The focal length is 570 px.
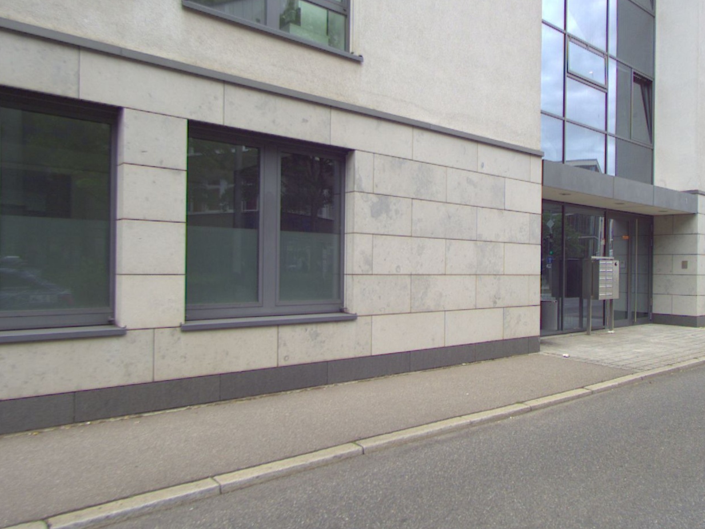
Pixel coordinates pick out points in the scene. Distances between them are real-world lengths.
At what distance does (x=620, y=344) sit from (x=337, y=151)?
6.50 metres

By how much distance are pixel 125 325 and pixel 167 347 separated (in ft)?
1.52

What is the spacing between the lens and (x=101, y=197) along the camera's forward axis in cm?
552

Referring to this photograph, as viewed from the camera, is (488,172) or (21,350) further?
(488,172)

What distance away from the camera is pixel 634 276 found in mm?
13756

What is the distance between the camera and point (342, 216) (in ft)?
23.7

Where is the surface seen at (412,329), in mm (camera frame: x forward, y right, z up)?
(7631, 819, -844)

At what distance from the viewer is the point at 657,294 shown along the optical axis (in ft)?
47.2

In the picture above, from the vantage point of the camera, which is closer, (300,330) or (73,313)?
(73,313)

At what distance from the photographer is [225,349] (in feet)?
19.8

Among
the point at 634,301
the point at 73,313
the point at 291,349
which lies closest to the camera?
the point at 73,313

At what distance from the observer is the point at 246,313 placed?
6.38m

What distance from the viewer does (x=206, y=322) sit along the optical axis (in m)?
5.84

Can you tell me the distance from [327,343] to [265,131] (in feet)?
8.13

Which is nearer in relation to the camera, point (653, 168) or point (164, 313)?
point (164, 313)

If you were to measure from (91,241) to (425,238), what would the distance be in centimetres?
412

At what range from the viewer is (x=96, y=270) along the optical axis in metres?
5.52

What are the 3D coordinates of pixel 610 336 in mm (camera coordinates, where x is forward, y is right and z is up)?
(11112, 5204, -1399)

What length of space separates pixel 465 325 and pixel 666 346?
176 inches

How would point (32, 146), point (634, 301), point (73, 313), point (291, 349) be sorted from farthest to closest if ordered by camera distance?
point (634, 301) → point (32, 146) → point (291, 349) → point (73, 313)

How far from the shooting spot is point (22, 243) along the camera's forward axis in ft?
16.9

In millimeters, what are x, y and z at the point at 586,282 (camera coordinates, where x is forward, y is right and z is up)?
(11952, 5076, -372)

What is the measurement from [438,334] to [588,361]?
250 centimetres
